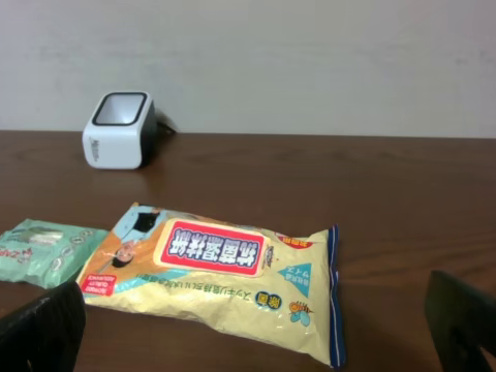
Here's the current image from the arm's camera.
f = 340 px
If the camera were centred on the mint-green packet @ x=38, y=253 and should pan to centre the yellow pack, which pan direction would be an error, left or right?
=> left
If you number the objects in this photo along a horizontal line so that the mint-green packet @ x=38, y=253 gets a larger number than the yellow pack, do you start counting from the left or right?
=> right
